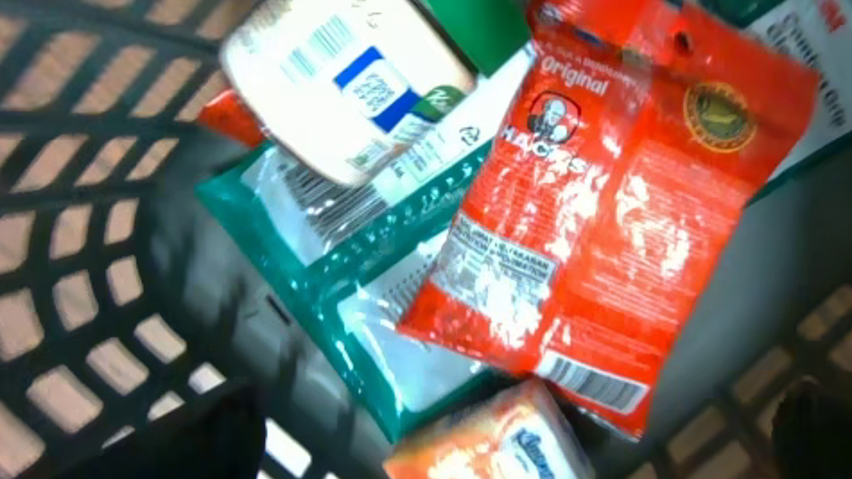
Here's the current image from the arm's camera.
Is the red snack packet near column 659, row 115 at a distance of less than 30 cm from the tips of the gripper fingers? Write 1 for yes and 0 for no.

1

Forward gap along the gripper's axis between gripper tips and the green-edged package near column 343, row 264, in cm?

13.7 cm.

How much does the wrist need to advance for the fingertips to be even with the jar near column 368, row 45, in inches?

Estimated 4.0 in.

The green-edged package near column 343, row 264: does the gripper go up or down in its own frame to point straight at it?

Go down.

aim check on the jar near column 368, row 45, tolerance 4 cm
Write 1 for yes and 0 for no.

0

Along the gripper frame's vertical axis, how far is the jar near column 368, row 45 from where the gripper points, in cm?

The gripper should go 3.9 cm up.

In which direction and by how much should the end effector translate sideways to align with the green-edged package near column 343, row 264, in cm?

For the green-edged package near column 343, row 264: 7.1 cm left.

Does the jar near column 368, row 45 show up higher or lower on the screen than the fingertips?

In the image, the jar near column 368, row 45 appears higher than the fingertips.

